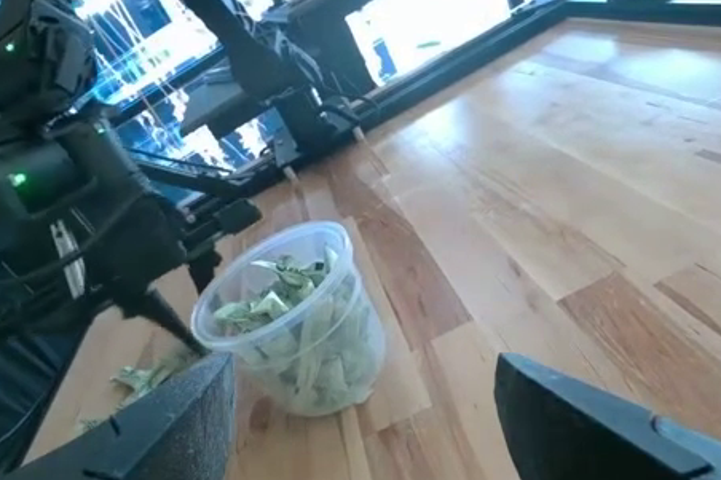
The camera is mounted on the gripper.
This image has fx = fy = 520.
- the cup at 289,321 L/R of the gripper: Left
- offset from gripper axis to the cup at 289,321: Left by 1.1 inches, down by 2.1 inches
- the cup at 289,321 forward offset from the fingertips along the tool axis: 5.5 inches
